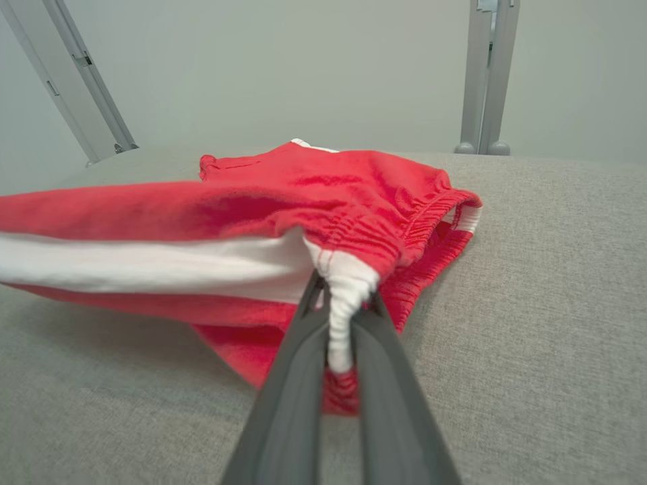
Point (517, 202) vs point (141, 434): is the first one nearer the camera?
A. No B. Yes
Answer:
A
What's the depth to point (104, 417)?
A. 4.2 in B. 7.1 in
Answer:
B
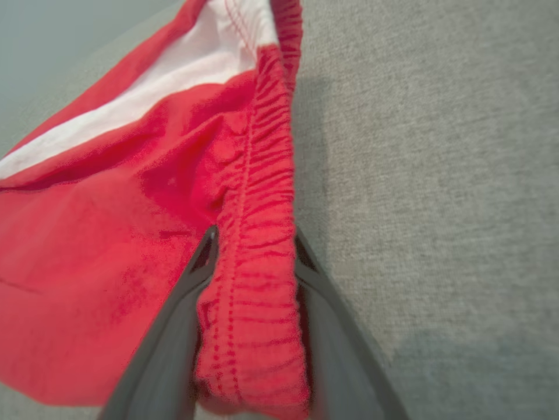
Point (424, 325) vs point (48, 24): is the first one nearer the camera?
A. No B. Yes
Answer:
B
What's the depth to point (464, 193)?
A. 1.8 in B. 3.5 in
Answer:
B
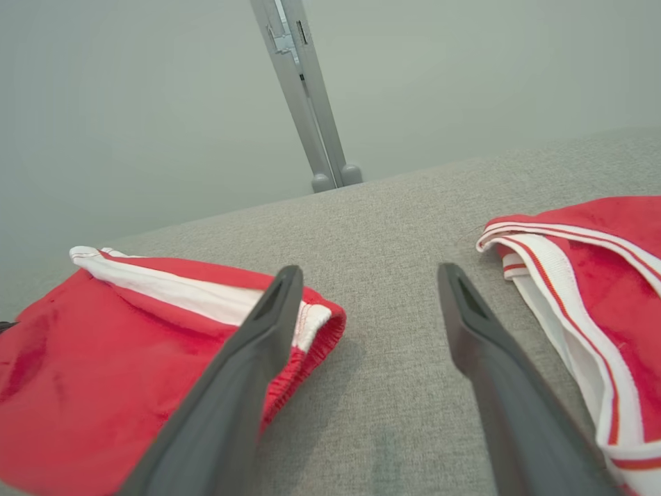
Point (525, 161) vs point (475, 315): is the first one nearer the camera?
A. Yes B. No
Answer:
B
What's the depth to point (375, 360)?
A. 7.3 in B. 25.2 in C. 13.6 in
Answer:
A
